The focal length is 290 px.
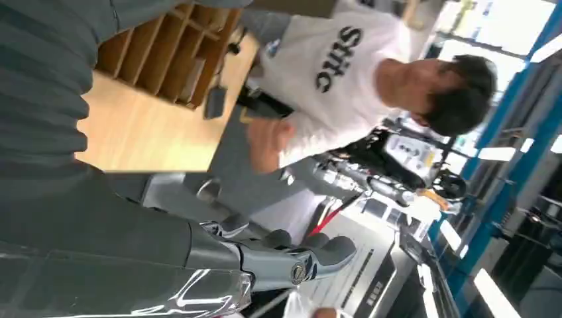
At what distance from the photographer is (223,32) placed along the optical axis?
387mm

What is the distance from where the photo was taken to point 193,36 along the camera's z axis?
36.6 cm

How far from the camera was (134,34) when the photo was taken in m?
0.33

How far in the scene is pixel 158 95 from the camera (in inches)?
14.29

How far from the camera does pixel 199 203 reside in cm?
172.5
